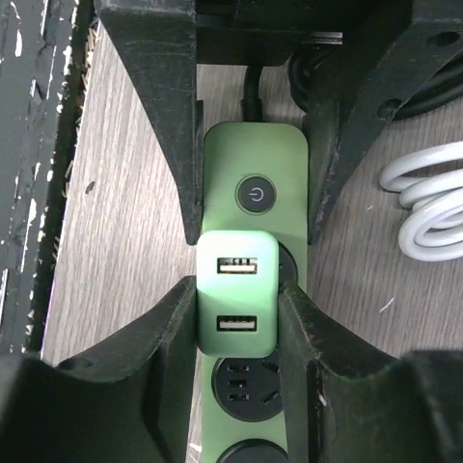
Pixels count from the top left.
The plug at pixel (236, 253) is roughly 0.024 metres across.
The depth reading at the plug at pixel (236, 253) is 0.129 metres.
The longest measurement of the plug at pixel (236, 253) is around 0.039 metres.
